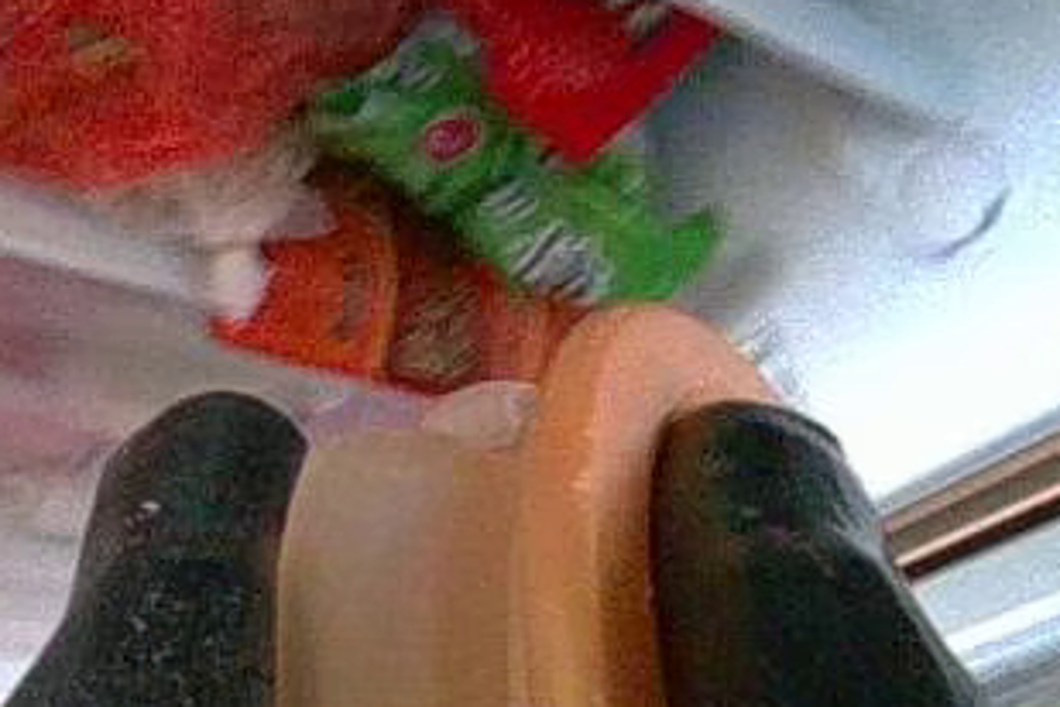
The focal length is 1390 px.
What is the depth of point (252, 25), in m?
0.467
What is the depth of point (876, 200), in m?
0.548
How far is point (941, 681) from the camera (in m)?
0.066
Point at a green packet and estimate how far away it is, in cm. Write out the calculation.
Location: (574, 235)
Opposite edges: (369, 73), (678, 290)
Size in pixels = sqrt((678 - 369)^2 + (290 - 73)^2) = 378 px
True size ≈ 14.8 cm
Depth = focal length * true size / size in pixels = 1390 * 14.8 / 378 = 54.4 cm
